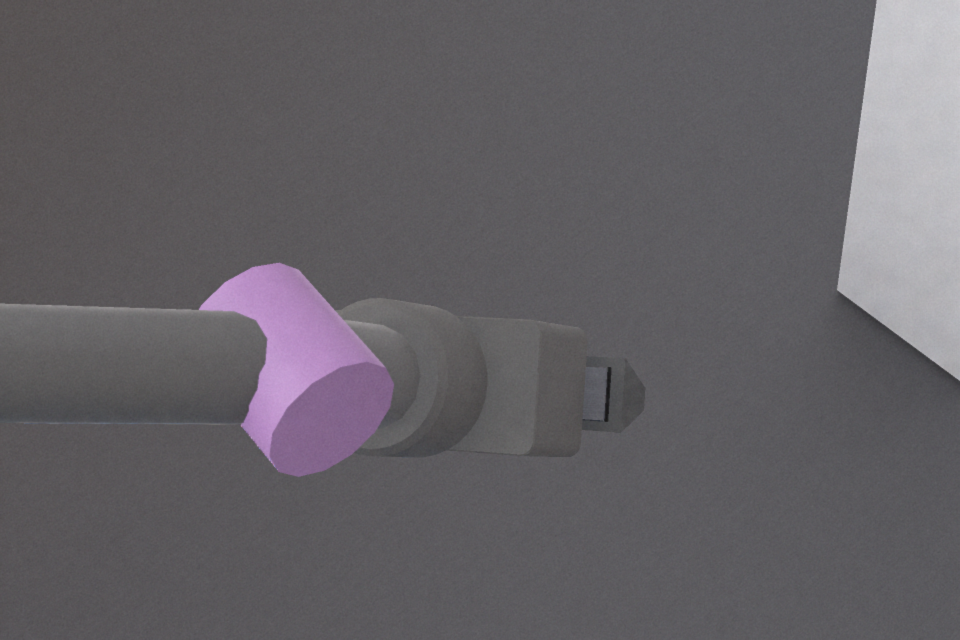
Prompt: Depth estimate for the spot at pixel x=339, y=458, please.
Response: Close to 894mm.

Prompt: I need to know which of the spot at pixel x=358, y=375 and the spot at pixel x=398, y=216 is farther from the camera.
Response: The spot at pixel x=398, y=216 is more distant.

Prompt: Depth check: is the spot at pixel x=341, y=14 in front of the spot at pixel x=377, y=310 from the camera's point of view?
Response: no

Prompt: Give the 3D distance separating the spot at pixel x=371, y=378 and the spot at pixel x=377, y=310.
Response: 86mm or so.

